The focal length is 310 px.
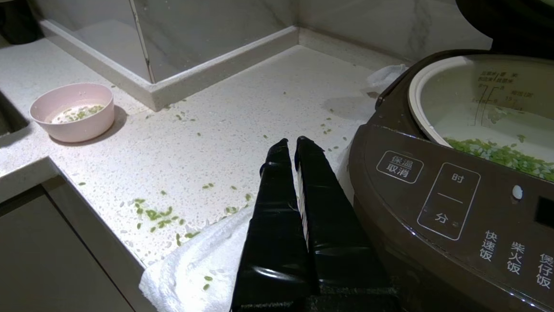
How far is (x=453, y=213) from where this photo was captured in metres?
0.15

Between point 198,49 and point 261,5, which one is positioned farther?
point 261,5

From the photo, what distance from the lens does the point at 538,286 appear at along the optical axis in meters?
0.12

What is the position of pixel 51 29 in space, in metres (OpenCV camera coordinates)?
(-0.518, -0.291, 0.707)

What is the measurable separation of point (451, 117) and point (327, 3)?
45.0cm

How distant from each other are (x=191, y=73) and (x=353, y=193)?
0.48 m

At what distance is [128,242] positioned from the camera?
356 mm

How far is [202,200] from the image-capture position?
15.88 inches

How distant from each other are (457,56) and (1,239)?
68.6cm

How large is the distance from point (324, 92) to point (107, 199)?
42.2cm

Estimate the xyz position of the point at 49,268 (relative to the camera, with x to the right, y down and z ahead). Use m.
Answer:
(-0.421, 0.208, 0.560)

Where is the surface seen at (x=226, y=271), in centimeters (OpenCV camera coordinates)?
(-5.3, 12.2, 32.4)

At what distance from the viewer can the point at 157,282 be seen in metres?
0.32

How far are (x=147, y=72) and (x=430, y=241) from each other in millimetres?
515

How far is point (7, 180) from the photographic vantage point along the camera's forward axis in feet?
1.43

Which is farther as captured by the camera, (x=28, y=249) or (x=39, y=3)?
(x=39, y=3)

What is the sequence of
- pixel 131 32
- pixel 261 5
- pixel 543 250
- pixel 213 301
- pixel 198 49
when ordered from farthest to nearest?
pixel 261 5 > pixel 198 49 > pixel 131 32 > pixel 213 301 > pixel 543 250

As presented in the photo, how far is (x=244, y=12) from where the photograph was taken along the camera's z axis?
62.6cm

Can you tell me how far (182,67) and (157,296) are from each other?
0.40 metres

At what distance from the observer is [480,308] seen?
128 millimetres

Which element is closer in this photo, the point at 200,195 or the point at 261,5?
the point at 200,195

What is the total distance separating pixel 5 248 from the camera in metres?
0.48

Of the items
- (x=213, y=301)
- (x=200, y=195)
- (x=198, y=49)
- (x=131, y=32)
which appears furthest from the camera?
(x=198, y=49)
